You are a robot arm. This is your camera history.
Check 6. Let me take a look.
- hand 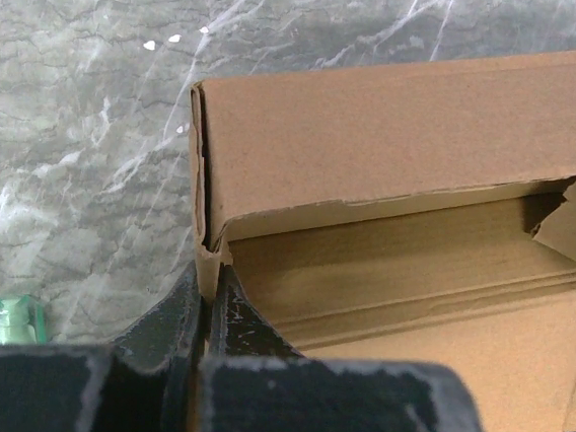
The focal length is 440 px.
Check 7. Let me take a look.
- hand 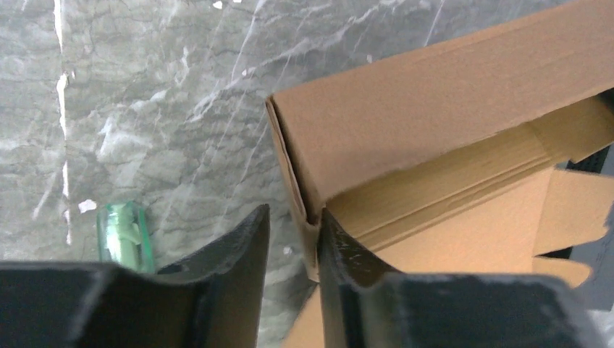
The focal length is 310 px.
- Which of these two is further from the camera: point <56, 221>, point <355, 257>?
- Point <56, 221>
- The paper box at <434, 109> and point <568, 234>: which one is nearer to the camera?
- The paper box at <434, 109>
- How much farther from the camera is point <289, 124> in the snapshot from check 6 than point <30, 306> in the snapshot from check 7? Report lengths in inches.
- 3.0 in
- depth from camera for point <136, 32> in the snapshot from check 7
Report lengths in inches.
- 5.9 in
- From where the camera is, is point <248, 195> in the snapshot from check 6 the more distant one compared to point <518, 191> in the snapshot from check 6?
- No
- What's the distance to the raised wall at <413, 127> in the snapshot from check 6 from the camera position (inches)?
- 4.4 in
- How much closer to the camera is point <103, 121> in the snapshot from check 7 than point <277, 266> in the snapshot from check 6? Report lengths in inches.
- 1.7 in
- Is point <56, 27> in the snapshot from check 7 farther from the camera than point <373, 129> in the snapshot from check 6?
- Yes
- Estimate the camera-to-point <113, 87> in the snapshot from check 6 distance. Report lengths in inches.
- 6.6 in
